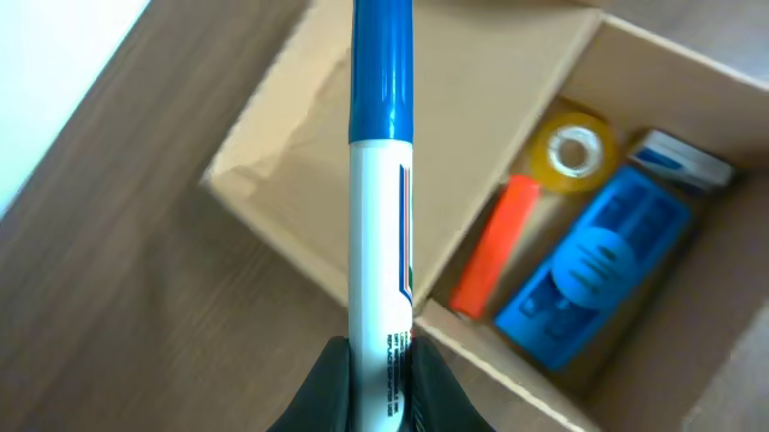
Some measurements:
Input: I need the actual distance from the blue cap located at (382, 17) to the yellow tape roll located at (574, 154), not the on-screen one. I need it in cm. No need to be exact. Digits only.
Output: 24
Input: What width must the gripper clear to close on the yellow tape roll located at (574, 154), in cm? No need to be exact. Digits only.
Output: 6
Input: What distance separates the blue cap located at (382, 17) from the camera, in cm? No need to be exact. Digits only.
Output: 8
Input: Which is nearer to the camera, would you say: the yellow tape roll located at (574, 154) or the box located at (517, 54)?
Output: box
